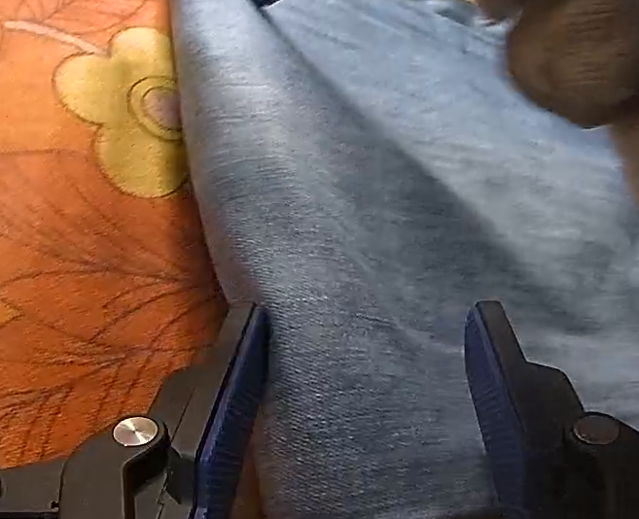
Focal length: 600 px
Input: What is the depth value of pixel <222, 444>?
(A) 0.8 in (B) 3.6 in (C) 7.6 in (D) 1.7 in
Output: (B) 3.6 in
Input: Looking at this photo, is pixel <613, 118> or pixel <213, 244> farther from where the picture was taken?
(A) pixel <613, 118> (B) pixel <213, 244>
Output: (B) pixel <213, 244>
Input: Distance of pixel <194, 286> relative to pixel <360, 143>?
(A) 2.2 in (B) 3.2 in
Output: (B) 3.2 in
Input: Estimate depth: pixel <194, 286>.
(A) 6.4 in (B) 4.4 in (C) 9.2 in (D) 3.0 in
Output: (A) 6.4 in
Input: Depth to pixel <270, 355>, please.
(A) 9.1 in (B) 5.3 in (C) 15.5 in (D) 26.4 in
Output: (B) 5.3 in
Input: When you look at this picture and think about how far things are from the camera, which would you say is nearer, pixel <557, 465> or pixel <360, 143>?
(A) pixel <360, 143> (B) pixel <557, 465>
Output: (B) pixel <557, 465>
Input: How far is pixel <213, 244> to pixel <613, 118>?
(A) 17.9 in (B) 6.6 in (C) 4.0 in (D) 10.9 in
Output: (C) 4.0 in
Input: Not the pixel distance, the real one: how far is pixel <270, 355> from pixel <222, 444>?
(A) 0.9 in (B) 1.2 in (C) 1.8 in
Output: (C) 1.8 in
